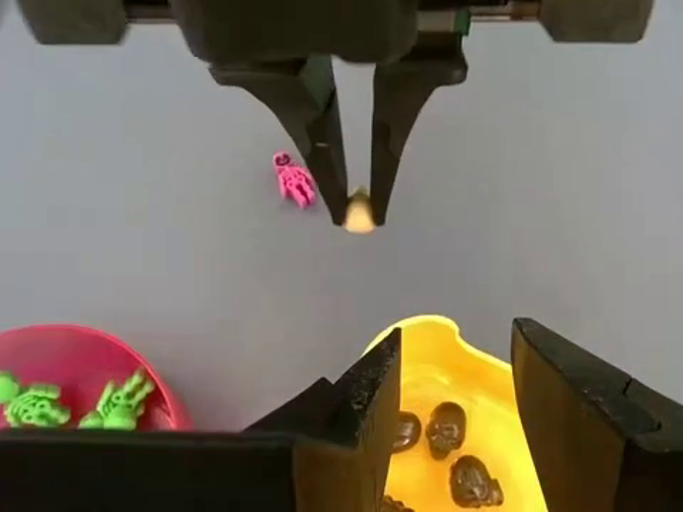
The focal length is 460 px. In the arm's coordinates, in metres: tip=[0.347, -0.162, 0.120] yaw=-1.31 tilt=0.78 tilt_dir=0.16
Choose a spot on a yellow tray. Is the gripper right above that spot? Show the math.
Yellow tray: pixel (427, 361)
Where the gripper would land: (398, 406)
Gap right in the picture ≈ 0.011 m
Gap up in the picture ≈ 0.017 m
Picture right, in the arm's axes = (cos(yaw), sin(yaw)) = (cos(-1.31), sin(-1.31)) = (0.258, -0.966)
Picture up, in the arm's axes = (-sin(yaw), cos(yaw)) = (0.966, 0.258)
Move = gap right * picture right + gap up * picture up = 0.011 * (0.258, -0.966) + 0.017 * (0.966, 0.258) = (0.019, -0.006) m
New position = tip + move = (0.347, -0.162) + (0.019, -0.006) = (0.366, -0.168) m
Length of the move = sqrt(0.019^2 + (-0.006)^2) = 0.01992 m
Lined up (within 0.02 m)? 0.01992 < 0.02, so yes
